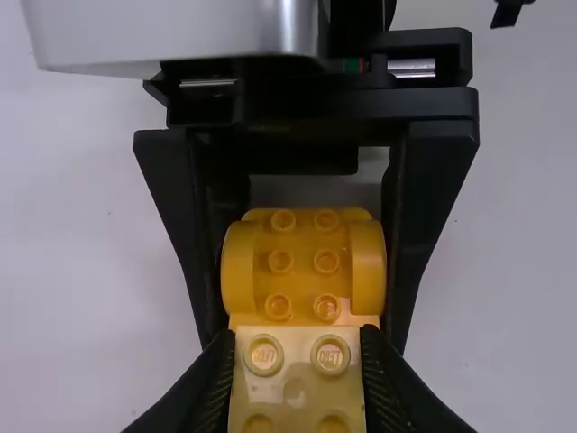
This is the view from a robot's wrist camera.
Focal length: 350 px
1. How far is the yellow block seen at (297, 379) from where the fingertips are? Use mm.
around 8 millimetres
